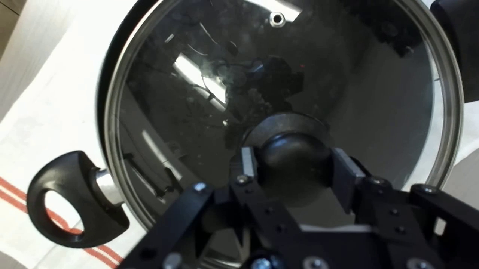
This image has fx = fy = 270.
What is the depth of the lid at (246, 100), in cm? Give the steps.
Real span ≈ 25.3 cm
Endpoints: (105, 120), (457, 71)
Span in pixels = √((457 - 105)² + (120 - 71)²) = 355 px
Distance from the camera = focal length · real span / span in pixels = 270 · 25.3 / 355 = 19.2 cm
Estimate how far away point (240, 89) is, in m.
0.20
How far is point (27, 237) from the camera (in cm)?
35.6
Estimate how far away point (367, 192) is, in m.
0.12
